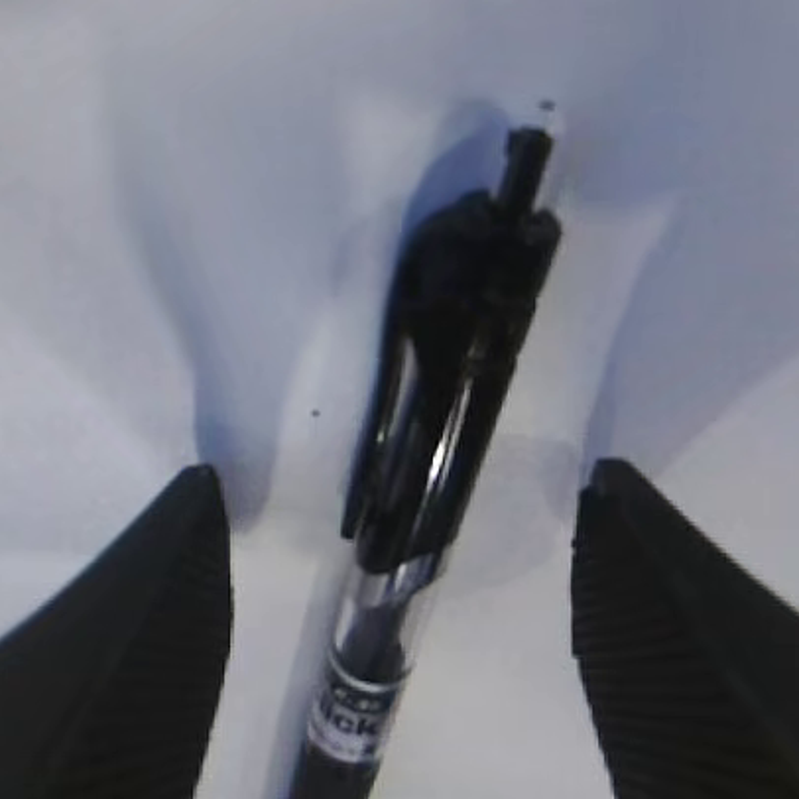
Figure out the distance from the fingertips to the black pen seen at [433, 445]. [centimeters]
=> 1.3
